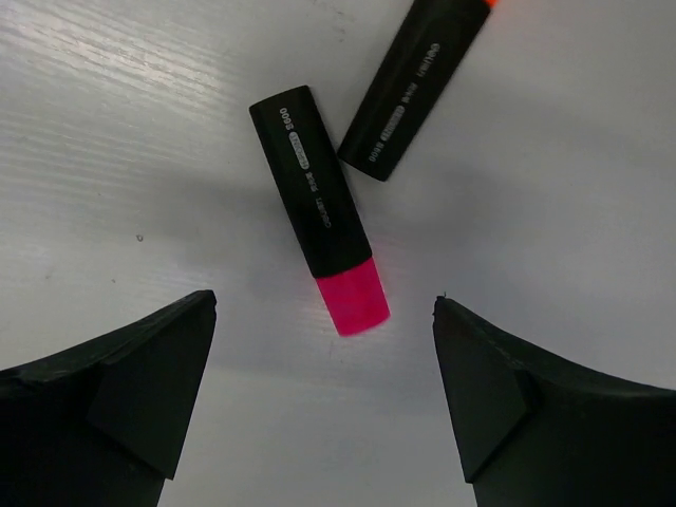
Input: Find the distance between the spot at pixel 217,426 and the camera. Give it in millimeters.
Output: Approx. 206 millimeters
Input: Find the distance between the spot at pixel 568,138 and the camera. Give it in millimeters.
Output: Approx. 182 millimeters
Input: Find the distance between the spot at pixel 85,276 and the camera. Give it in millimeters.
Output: Approx. 168 millimeters
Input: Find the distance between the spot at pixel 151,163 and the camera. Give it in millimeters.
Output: Approx. 157 millimeters
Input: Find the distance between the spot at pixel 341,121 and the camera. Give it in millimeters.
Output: Approx. 163 millimeters
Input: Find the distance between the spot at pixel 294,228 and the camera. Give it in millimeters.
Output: Approx. 167 millimeters
